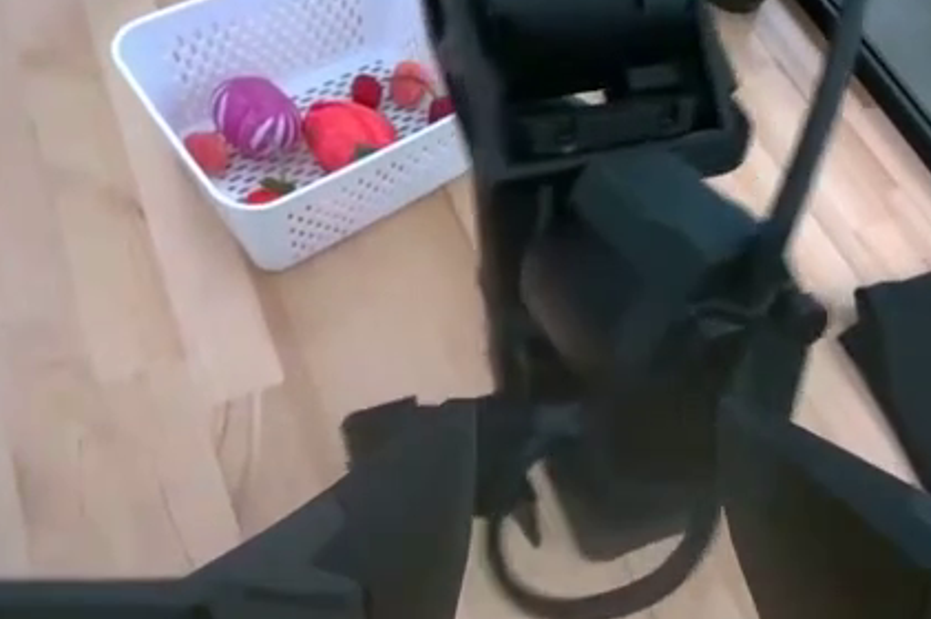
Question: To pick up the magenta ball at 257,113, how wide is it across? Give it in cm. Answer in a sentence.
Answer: The breadth of the magenta ball at 257,113 is about 5 cm.

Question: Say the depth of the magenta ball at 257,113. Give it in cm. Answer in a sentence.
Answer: The estimated depth of the magenta ball at 257,113 from the camera is 43 cm.

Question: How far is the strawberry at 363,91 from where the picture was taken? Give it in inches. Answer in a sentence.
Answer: Seen from the camera, the strawberry at 363,91 lies at a depth of 19 in.

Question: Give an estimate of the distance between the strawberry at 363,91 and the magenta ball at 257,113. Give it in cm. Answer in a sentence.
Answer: Taking depth into account, the strawberry at 363,91 and the magenta ball at 257,113 are 8 cm apart.

